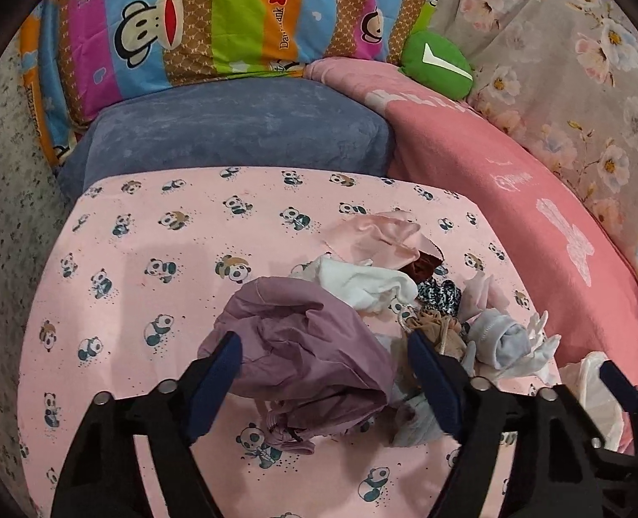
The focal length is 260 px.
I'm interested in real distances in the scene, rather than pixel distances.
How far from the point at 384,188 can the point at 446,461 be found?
1.125ft

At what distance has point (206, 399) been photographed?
7.1cm

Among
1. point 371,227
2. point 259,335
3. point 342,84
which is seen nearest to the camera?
point 259,335

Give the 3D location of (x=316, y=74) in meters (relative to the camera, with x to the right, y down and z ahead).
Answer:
(-0.012, -0.605, 0.695)

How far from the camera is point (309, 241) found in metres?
0.266

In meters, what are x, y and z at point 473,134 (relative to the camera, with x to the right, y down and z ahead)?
(0.415, -0.339, 0.552)

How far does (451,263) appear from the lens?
0.963ft

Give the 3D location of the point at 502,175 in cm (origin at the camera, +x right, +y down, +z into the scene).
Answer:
(37.8, -17.6, 42.0)

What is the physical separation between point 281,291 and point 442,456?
197 mm

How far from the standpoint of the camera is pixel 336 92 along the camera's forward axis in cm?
64.2

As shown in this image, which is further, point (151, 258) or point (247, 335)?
point (151, 258)

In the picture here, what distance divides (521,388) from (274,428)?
26.9cm

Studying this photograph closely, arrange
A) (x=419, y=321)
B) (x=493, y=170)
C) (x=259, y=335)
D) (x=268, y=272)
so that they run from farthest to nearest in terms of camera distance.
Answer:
(x=493, y=170), (x=268, y=272), (x=419, y=321), (x=259, y=335)

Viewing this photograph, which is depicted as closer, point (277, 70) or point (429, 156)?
point (429, 156)

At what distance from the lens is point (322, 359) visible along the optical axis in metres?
0.110

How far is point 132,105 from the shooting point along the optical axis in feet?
1.383

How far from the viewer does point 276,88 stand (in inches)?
23.82

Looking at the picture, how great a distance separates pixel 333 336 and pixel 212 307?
13.2 cm

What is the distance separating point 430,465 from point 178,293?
265 mm

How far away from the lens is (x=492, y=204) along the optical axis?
413 millimetres

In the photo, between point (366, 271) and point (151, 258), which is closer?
point (366, 271)

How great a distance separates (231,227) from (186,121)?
0.996 ft

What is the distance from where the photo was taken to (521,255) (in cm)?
38.5
